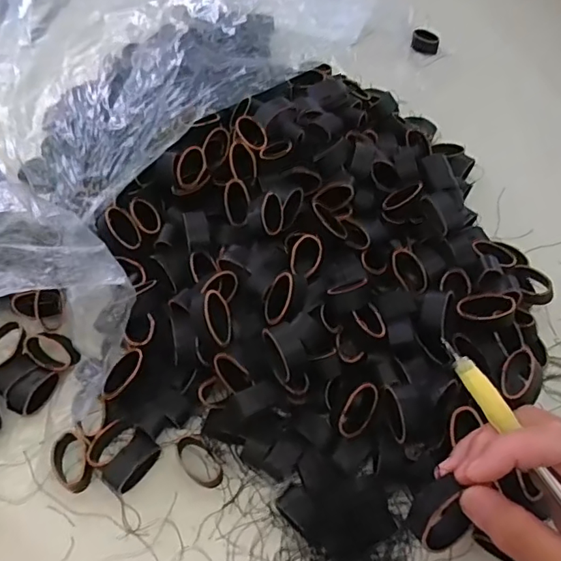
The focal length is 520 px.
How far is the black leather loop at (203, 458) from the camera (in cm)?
36.5
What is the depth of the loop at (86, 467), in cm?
37.0
